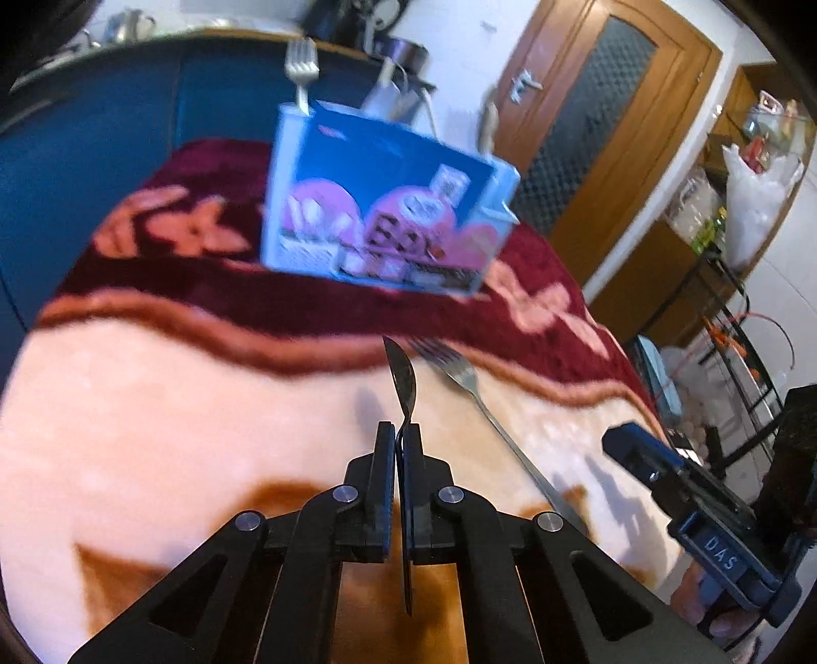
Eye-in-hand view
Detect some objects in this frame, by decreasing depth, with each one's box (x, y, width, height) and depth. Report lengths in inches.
1. metal fork: [410, 339, 178, 197], 7.8 in
2. blue cardboard box: [261, 103, 258, 191], 7.1 in

